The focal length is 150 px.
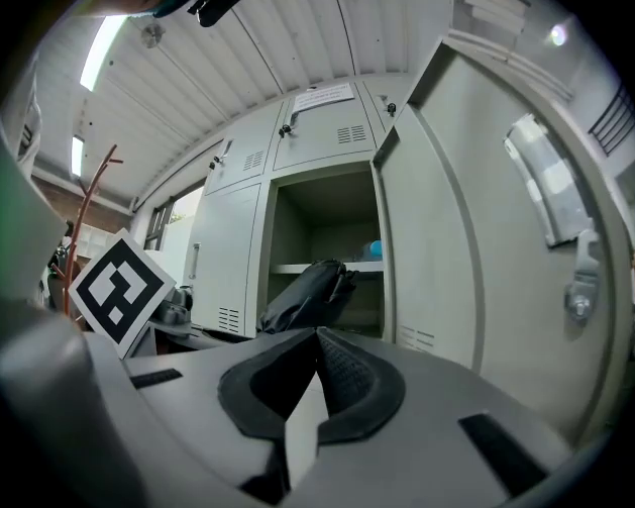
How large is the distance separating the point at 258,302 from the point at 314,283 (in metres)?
0.185

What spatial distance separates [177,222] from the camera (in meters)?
1.858

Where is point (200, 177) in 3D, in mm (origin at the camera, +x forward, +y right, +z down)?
(1830, -1781, -1167)

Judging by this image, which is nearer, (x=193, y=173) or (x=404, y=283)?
(x=404, y=283)

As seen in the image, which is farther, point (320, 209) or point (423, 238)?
point (320, 209)

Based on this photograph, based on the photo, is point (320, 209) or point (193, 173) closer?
point (320, 209)

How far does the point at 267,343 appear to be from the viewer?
8.0 centimetres

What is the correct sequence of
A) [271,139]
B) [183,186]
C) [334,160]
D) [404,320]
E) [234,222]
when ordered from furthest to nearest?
[183,186], [271,139], [234,222], [334,160], [404,320]

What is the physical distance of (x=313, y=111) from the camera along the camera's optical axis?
38.1cm

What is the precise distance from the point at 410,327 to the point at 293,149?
0.462 m

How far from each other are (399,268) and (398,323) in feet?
0.283

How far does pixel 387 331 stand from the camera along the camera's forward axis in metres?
0.215

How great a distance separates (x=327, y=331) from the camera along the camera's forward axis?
99 mm

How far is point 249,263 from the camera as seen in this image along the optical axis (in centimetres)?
31.6

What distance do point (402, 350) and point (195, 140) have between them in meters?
2.726

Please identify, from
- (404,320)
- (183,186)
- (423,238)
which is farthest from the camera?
(183,186)

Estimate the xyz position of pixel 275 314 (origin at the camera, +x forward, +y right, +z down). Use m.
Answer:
(0.149, -0.044, 0.063)

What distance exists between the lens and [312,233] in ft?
2.411

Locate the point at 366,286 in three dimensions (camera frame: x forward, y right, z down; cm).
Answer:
(61.8, 20.8, 13.6)

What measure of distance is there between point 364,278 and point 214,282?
1.770ft

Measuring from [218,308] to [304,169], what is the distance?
0.391 metres

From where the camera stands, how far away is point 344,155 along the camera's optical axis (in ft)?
1.007

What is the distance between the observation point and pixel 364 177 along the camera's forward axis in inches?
14.52
